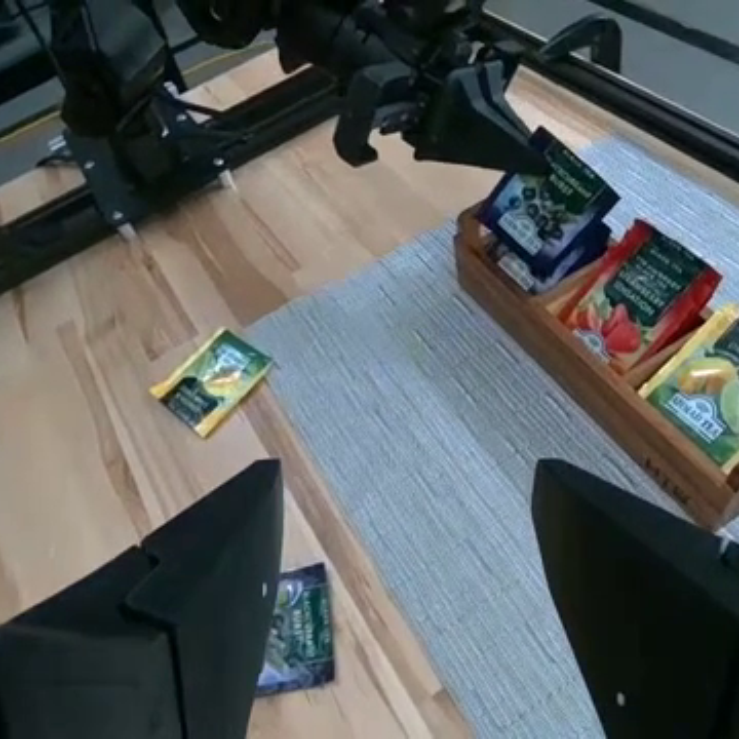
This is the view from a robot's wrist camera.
[INFO] finger alignment to the dark tea packet @ column 551, row 206: 11.2 centimetres right and 0.5 centimetres up
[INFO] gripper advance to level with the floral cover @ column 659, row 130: no floral cover visible
